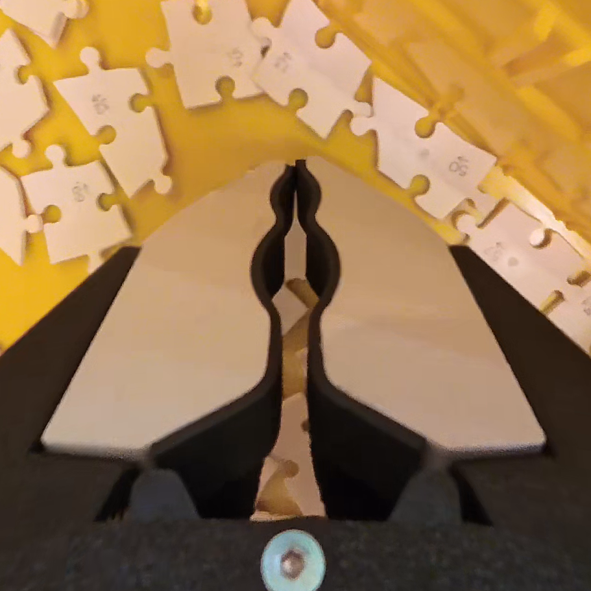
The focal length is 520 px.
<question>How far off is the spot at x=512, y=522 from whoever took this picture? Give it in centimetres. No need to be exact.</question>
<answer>6 cm</answer>
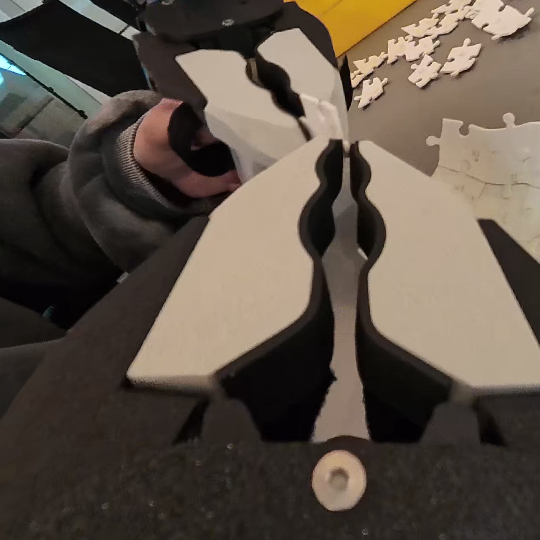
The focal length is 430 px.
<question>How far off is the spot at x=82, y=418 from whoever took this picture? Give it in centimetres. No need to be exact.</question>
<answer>7 cm</answer>
